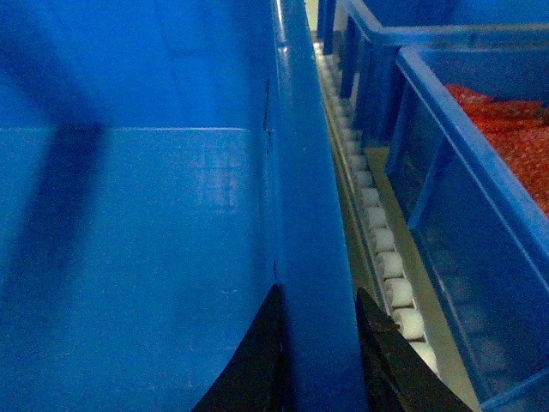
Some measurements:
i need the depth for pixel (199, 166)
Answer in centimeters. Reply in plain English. It's about 29.5 cm away.
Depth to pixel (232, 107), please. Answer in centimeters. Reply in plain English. Depth: 29.7 cm.
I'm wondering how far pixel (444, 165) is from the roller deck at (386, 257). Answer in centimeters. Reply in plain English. approx 12.7 cm
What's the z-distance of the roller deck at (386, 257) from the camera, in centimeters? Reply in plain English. The roller deck at (386, 257) sits about 38.8 cm away.
